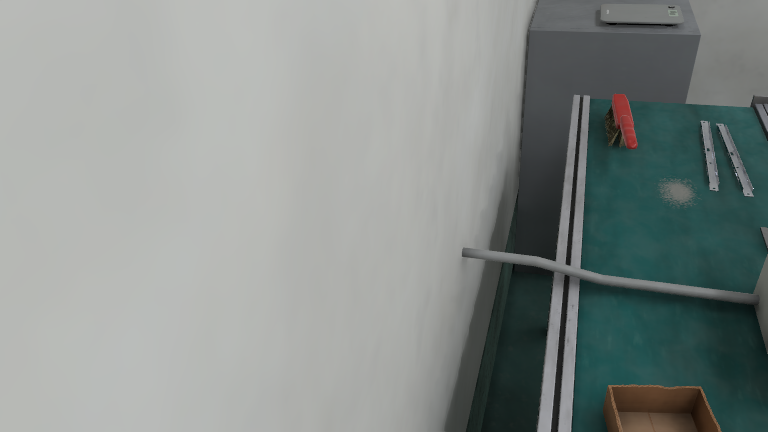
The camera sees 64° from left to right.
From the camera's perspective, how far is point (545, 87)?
6.040 ft

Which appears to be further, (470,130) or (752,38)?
(752,38)

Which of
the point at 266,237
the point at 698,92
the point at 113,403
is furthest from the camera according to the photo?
the point at 698,92

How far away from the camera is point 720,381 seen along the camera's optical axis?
814 millimetres

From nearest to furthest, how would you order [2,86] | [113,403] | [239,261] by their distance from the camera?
[2,86] < [113,403] < [239,261]

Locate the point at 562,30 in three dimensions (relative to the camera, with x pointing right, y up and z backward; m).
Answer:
(0.506, 0.525, -1.737)

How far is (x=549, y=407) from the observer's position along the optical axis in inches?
31.04

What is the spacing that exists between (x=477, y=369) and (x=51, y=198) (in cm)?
138.2

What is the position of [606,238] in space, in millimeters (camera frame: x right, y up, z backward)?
(393, -40, -1082)

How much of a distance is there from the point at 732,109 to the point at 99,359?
1584 mm

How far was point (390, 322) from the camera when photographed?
0.595 metres

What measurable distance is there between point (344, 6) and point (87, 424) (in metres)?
0.283

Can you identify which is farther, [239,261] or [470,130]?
[470,130]

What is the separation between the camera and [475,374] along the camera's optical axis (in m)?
1.439

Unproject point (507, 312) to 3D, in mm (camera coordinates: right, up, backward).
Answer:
(422, -330, -2095)

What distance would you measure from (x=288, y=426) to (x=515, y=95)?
141.0 centimetres

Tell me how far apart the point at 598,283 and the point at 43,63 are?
91.1 cm

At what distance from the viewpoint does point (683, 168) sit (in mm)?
1256

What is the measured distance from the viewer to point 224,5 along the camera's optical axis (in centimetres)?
25.8

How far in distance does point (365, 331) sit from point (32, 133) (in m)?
0.373

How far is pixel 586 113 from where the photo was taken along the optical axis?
1474 mm

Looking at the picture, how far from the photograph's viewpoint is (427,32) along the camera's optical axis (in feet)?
2.001

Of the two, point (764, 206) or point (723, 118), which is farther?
point (723, 118)
